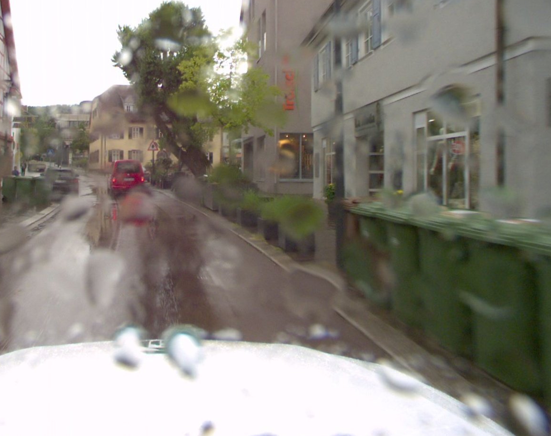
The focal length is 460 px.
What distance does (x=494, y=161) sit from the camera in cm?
771

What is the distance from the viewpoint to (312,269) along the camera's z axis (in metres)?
6.87

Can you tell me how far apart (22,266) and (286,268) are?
12.8 feet

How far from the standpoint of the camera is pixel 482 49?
25.9 feet

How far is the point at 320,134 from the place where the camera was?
703 inches

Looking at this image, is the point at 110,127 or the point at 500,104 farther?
the point at 110,127

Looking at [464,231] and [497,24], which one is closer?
[464,231]

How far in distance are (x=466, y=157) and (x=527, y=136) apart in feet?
5.00

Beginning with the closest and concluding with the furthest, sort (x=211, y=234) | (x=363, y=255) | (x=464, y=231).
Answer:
(x=464, y=231)
(x=363, y=255)
(x=211, y=234)

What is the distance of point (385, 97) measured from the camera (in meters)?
11.7

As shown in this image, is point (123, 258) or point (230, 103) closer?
point (123, 258)

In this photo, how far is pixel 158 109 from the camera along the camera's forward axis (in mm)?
25618

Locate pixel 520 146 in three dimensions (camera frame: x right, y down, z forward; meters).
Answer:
(3.22, -1.02, 7.40)

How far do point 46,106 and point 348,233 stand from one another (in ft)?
149

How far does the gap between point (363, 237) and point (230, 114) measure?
10863 millimetres

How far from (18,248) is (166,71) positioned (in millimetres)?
14958

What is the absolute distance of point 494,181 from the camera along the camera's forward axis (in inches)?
304

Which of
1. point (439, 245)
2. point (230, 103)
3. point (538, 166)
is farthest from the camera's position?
point (230, 103)

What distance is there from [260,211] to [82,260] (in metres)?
4.02

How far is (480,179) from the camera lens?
8290 millimetres

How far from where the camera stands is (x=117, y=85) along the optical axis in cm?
6124

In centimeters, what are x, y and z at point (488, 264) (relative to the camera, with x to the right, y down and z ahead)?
(138, 29, 371)

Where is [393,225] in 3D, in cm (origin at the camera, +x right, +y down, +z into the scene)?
(103, 5, 479)
